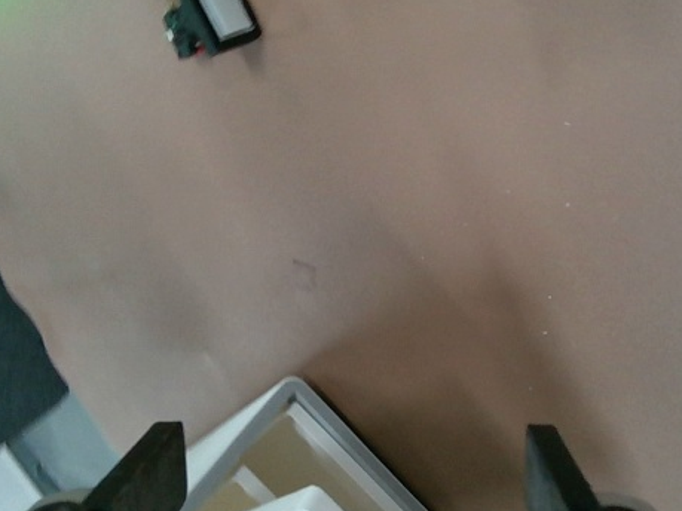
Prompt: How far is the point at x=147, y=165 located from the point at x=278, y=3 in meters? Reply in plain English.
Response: Between the point at x=147, y=165 and the point at x=278, y=3, the distance is 0.195 m.

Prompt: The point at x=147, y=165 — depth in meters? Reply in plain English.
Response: Relative to the camera, the point at x=147, y=165 sits at a depth of 0.462 m.

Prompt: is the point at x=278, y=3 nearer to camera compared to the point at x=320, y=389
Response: yes

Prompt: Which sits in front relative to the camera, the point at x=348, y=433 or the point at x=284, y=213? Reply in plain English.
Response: Of the point at x=348, y=433 and the point at x=284, y=213, the shallower in depth is the point at x=284, y=213.

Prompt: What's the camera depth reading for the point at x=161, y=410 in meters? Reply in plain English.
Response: The point at x=161, y=410 sits 0.671 m from the camera.

